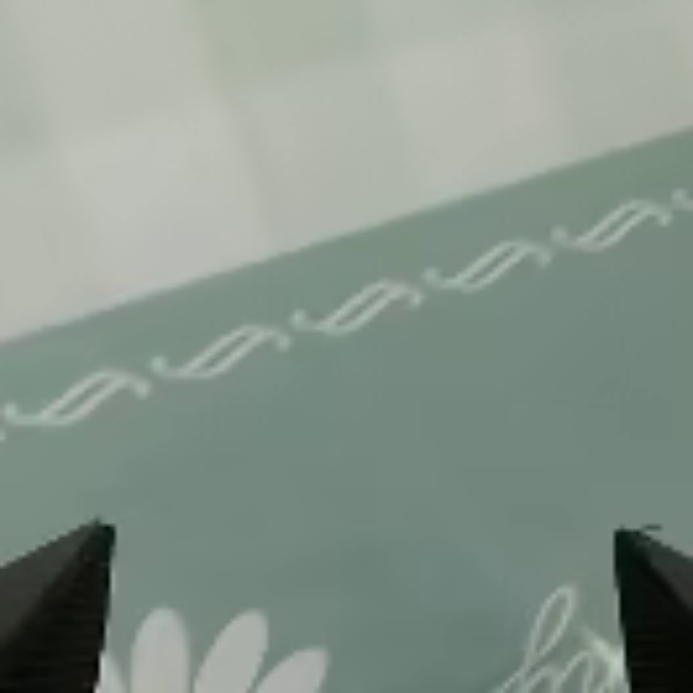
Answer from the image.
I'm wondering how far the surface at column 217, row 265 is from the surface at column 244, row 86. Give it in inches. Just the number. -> 1.6
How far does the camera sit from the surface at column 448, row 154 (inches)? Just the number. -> 12.0
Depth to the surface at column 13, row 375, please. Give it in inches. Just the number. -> 11.2
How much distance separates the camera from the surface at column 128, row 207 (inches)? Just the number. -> 11.3
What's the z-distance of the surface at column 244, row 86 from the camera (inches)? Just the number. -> 11.4
